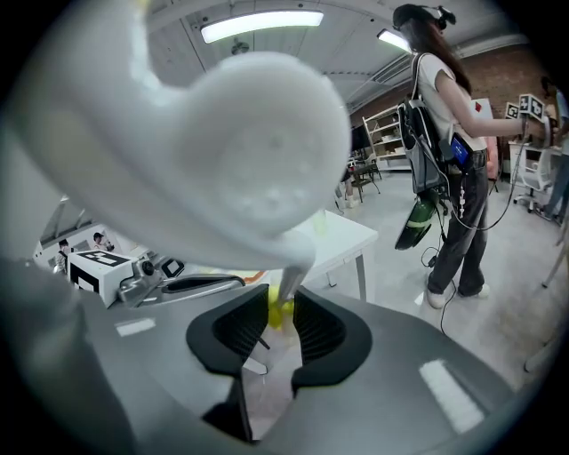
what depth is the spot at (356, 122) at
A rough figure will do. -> It's roughly 3.8 meters from the lens.
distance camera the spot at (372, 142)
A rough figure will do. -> Approximately 3.6 meters.
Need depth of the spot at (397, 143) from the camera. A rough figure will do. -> That's 2.8 meters.
